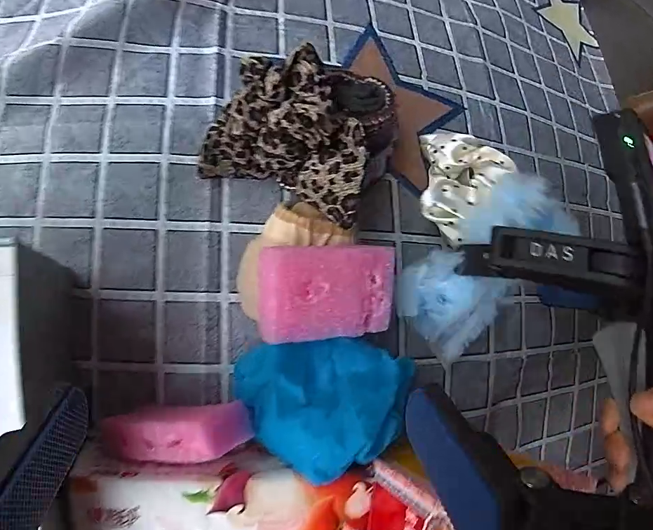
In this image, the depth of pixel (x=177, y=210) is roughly 24.9 centimeters.
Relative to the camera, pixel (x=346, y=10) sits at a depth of 31.2 centimeters.
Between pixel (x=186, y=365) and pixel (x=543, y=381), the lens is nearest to pixel (x=186, y=365).
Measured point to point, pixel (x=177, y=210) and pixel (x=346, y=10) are 21.9 centimeters apart.
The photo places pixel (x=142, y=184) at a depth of 24.4 centimeters.
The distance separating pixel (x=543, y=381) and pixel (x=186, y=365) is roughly 29.1 centimeters.
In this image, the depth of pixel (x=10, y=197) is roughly 21.4 centimeters.
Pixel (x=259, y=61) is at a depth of 20.3 centimeters.
